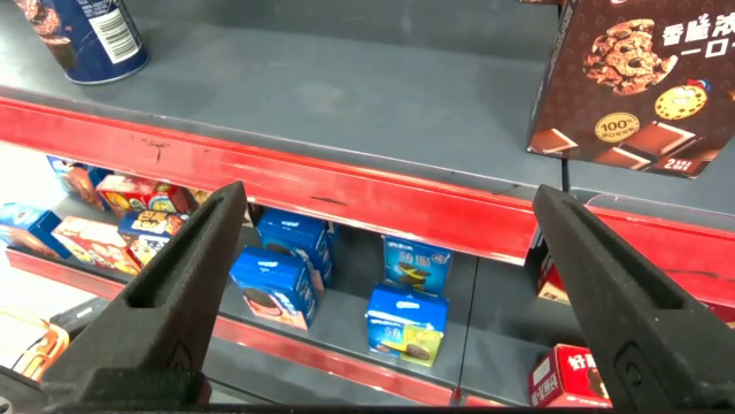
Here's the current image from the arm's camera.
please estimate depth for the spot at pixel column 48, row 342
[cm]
About 100.3 centimeters.
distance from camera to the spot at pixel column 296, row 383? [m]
About 0.641 meters.
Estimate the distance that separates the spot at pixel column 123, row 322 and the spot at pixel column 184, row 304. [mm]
About 11 millimeters.
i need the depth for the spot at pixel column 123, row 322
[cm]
About 7.1 centimeters.
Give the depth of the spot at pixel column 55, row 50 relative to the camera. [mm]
About 285 millimeters.
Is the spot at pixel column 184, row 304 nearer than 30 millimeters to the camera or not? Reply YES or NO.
NO.
